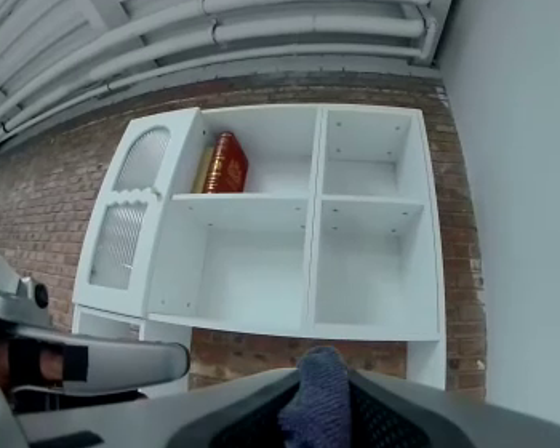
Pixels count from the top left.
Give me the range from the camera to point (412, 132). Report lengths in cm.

64.7 centimeters

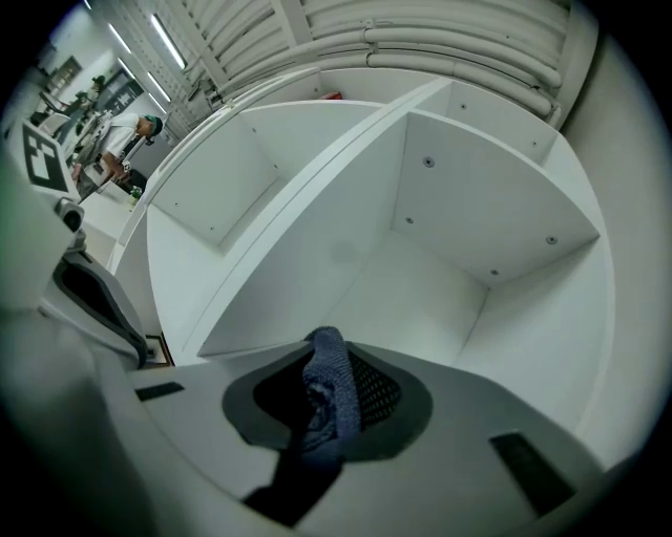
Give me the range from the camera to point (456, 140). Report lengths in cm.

11.4 centimeters

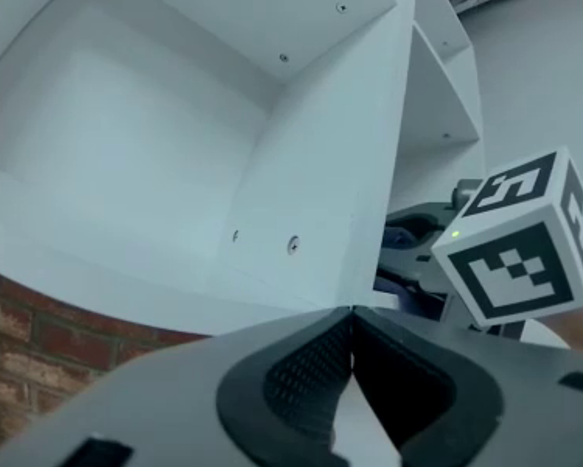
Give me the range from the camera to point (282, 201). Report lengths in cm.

21.9 centimeters

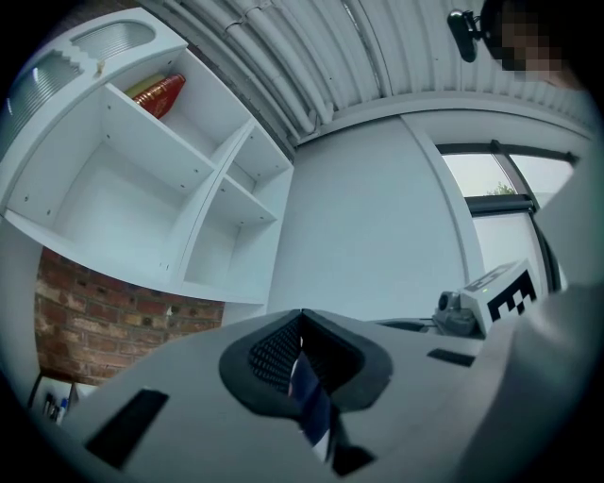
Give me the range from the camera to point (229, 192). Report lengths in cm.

41.4 centimeters

